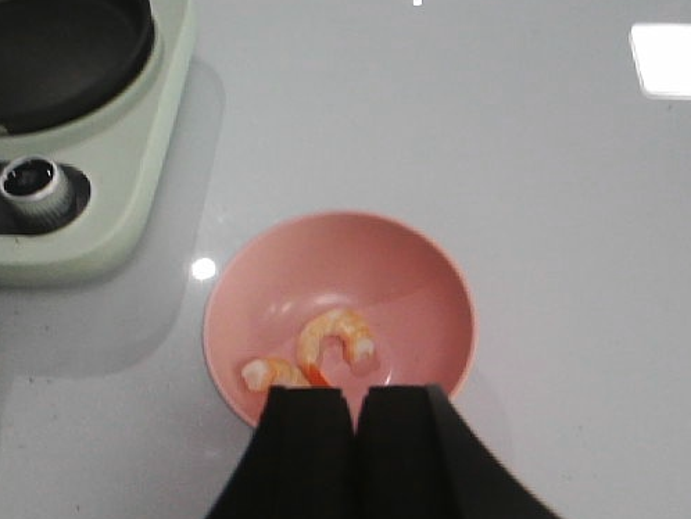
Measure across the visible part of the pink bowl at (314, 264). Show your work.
Real size ≈ 13.4 cm
Edges: (204, 323), (471, 309)
Size in pixels = √((471 − 204)² + (323 − 309)²) = 267 px
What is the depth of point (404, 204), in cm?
45.3
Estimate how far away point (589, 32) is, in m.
0.541
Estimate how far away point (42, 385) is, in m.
0.390
